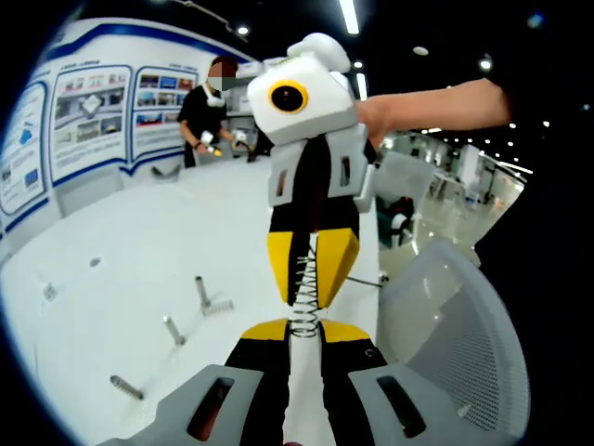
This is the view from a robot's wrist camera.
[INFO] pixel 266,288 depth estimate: 32.7 centimeters
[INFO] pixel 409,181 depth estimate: 108.9 centimeters
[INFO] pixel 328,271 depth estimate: 10.6 centimeters
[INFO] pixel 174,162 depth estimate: 203.6 centimeters
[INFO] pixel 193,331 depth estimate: 22.2 centimeters
